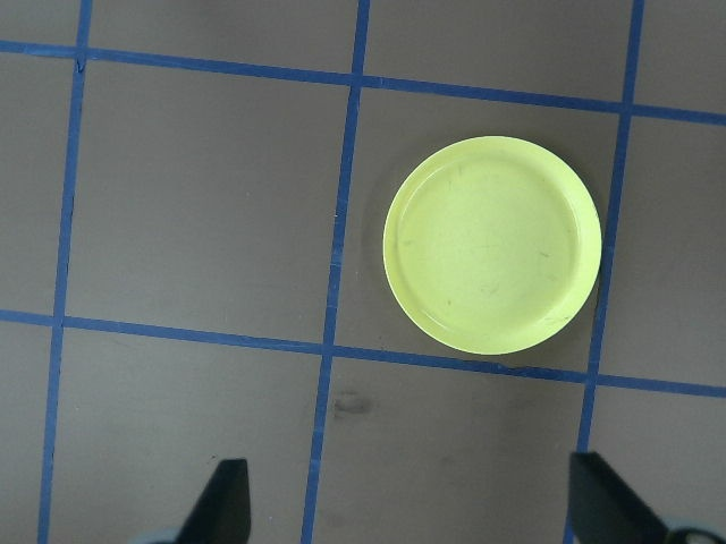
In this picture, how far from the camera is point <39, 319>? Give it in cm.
47.2 cm
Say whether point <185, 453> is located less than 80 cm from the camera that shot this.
yes
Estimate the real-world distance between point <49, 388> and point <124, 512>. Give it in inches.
5.3 in
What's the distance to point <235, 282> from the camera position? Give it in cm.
46.8 cm
